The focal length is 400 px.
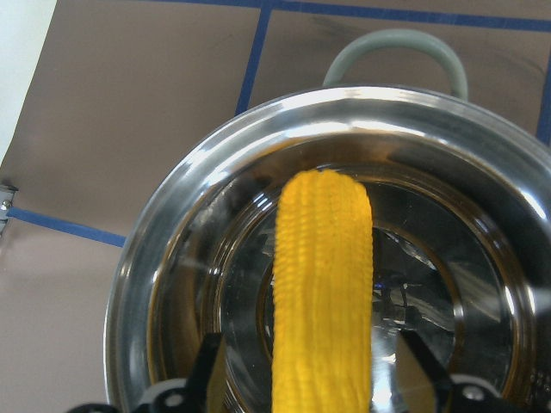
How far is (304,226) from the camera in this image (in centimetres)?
21.9

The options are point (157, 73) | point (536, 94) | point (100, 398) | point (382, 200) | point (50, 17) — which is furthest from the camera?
point (50, 17)

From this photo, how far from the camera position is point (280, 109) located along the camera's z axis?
0.199 m

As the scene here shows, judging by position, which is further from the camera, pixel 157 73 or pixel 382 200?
pixel 157 73

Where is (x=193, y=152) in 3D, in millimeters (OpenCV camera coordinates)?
(-45, -28, 207)

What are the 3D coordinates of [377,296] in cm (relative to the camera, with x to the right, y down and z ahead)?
(6.4, 6.0, 26.1)

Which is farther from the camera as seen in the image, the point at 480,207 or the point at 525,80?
the point at 525,80

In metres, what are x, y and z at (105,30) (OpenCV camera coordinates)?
(-0.173, -0.175, 0.395)

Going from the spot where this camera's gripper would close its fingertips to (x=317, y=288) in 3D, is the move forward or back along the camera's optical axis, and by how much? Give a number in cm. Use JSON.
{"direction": "forward", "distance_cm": 4.4}

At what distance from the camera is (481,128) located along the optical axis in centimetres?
17.8

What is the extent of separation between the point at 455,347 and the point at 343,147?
0.142 m

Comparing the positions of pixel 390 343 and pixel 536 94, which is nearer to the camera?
pixel 390 343

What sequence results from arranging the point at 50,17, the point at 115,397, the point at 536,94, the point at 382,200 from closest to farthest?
the point at 115,397 → the point at 382,200 → the point at 536,94 → the point at 50,17

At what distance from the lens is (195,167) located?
8.21 inches

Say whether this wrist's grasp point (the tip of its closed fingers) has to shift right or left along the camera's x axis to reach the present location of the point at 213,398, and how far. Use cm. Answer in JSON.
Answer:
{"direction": "left", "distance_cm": 3.2}

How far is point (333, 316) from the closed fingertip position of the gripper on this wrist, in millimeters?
43

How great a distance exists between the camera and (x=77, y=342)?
13.76 inches

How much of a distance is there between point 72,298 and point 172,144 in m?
0.166

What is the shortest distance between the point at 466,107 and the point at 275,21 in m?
0.230

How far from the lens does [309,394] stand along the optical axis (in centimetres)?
19.1

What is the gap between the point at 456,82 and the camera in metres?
0.194

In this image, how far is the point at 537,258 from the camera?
19.1 cm

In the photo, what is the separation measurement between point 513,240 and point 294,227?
0.113 m

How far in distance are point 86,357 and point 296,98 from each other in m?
0.296

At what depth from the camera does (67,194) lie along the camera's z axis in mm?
376

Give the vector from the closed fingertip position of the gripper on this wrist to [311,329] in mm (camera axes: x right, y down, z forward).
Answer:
(4, 4, 39)
